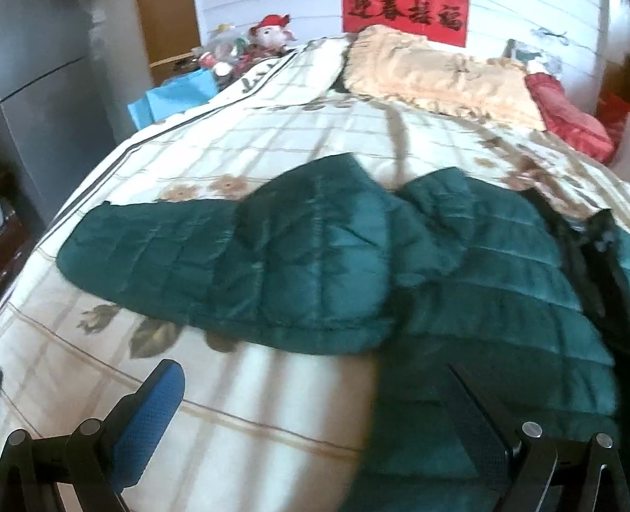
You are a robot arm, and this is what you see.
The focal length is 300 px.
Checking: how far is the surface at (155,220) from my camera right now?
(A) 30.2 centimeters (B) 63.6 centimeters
(A) 30.2 centimeters
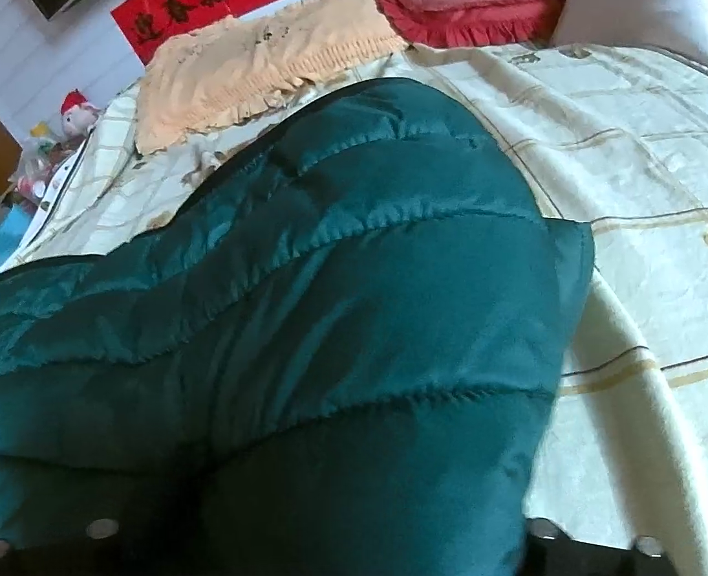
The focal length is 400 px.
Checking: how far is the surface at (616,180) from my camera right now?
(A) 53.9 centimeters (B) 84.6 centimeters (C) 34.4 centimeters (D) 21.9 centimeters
(D) 21.9 centimeters
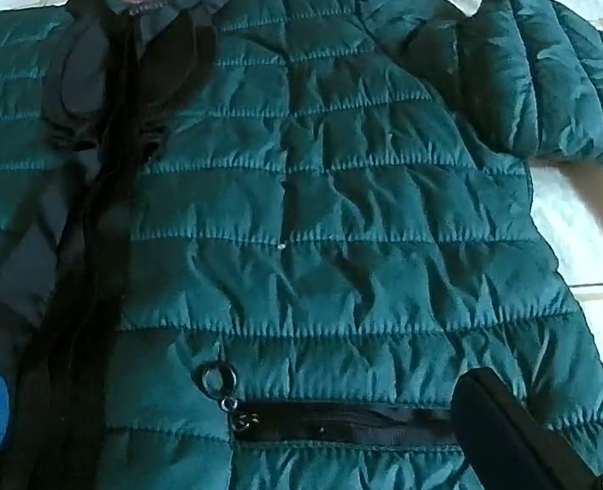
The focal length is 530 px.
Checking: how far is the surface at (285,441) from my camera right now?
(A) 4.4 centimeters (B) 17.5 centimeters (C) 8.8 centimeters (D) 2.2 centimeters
(B) 17.5 centimeters
